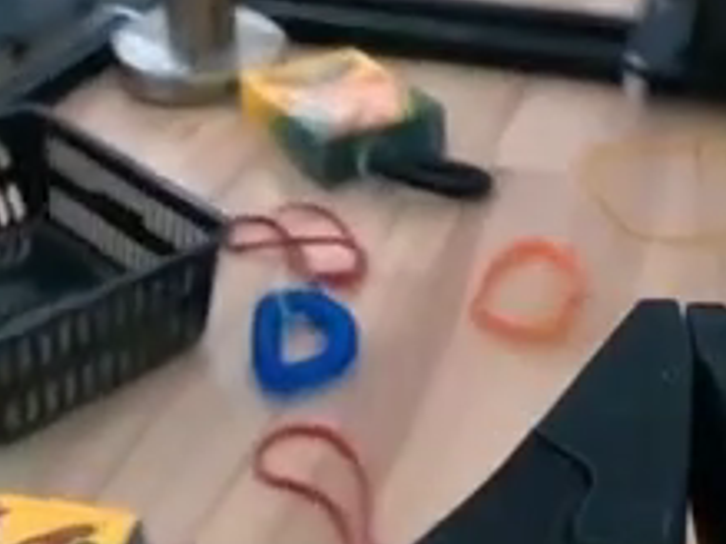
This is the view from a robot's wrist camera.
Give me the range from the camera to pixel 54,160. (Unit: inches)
20.0 in.
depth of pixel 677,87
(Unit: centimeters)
61.5 cm.
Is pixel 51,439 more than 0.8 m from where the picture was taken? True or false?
False.
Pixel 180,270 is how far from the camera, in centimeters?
41.5 cm.
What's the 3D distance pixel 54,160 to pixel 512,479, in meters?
0.464 m.
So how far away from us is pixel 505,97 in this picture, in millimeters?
627 mm.
